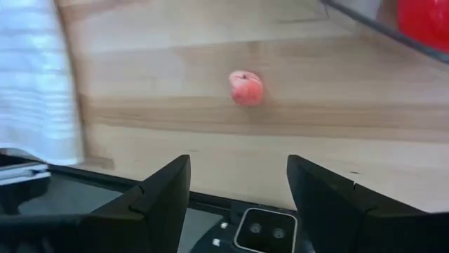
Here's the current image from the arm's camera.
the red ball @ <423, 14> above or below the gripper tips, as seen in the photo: Above.
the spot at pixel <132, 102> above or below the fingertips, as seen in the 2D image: Above.
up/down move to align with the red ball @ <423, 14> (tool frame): Up 6.8 cm.
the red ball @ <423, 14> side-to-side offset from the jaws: Right 9.1 cm.
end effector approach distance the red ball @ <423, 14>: 3.3 cm.
